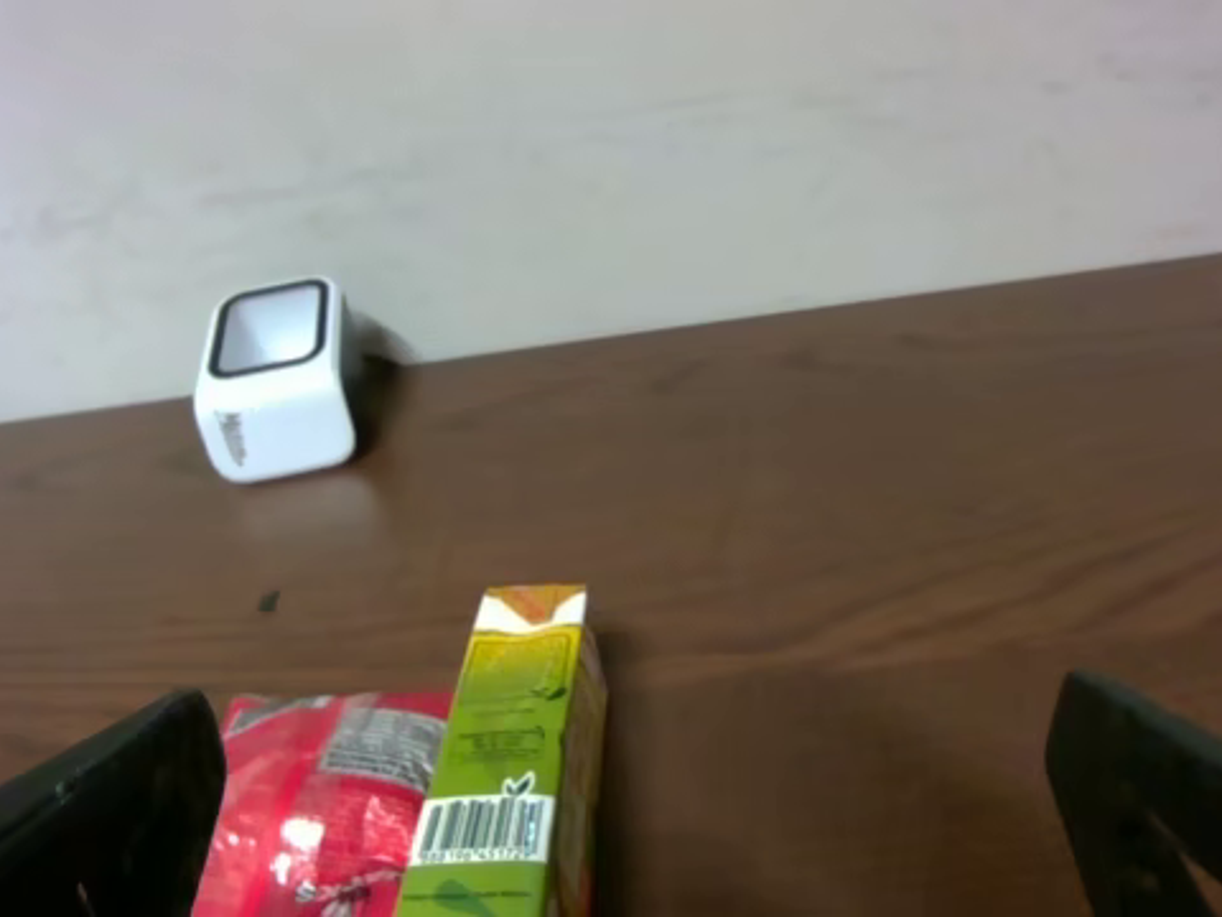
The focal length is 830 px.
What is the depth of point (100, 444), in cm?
59.5
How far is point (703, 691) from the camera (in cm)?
31.8
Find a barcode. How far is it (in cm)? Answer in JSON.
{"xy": [482, 829], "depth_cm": 21.5}
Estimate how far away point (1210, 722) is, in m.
0.27
